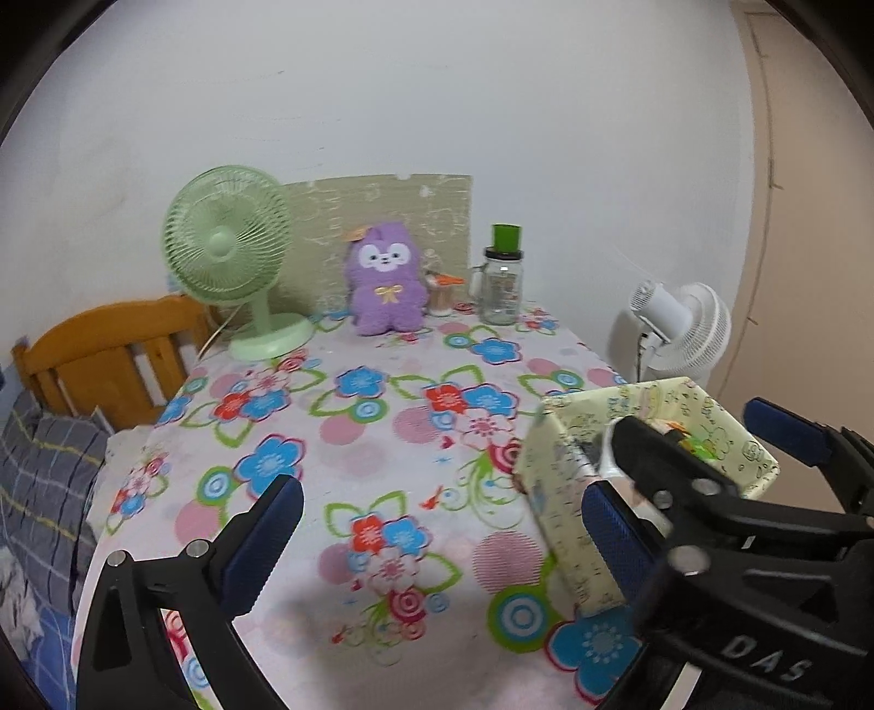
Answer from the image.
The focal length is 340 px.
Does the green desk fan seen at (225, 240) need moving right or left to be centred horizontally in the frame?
right
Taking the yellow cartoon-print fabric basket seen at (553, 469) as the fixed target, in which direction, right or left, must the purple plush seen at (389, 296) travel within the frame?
right
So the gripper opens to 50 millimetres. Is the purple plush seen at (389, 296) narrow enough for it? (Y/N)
N
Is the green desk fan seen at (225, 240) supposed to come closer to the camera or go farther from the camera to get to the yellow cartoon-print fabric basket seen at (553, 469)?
closer
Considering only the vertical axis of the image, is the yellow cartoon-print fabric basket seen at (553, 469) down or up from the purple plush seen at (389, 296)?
down
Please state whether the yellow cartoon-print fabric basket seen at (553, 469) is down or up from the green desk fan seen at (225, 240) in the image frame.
down
